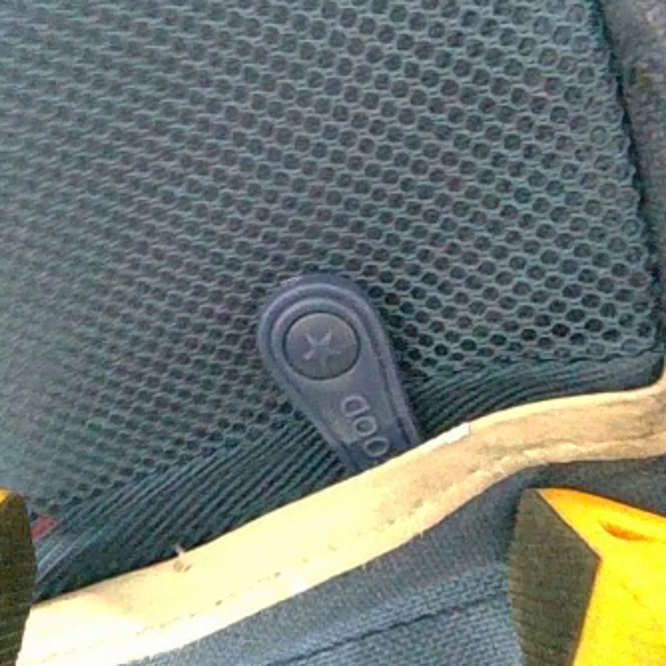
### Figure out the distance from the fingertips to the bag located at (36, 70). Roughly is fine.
6 cm

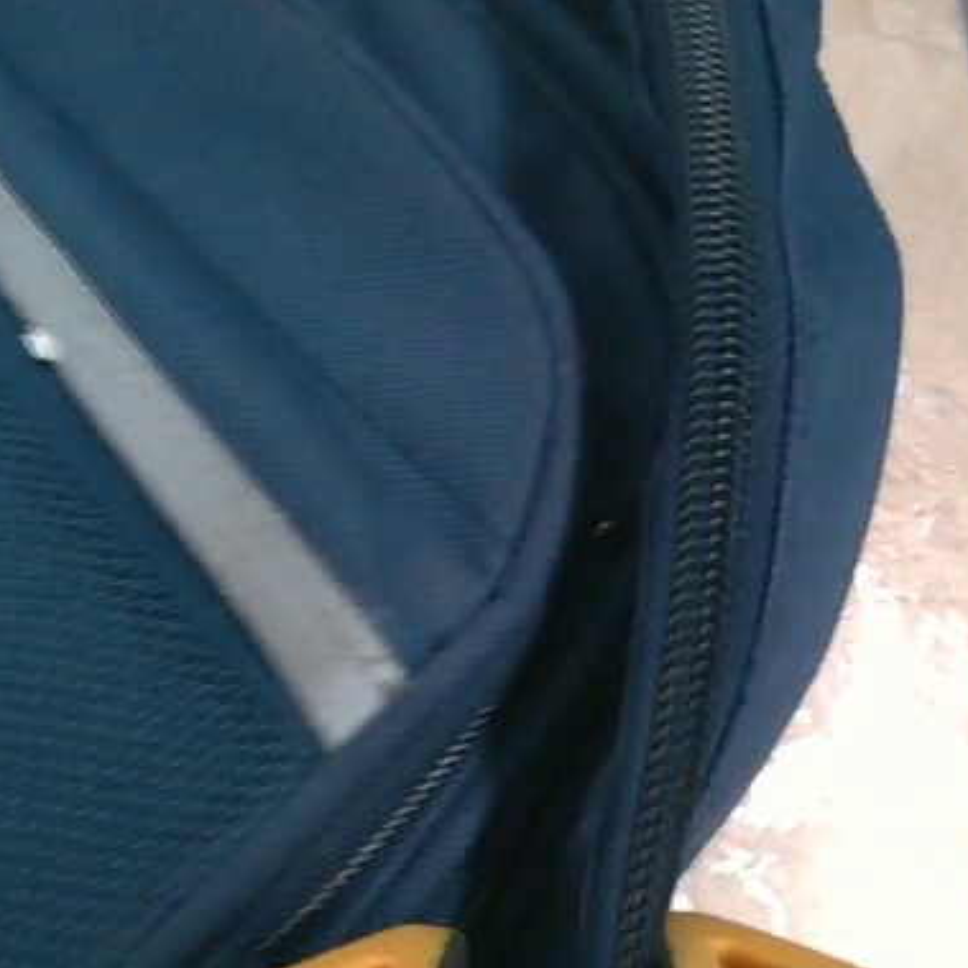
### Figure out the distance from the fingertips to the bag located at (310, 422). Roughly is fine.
6 cm

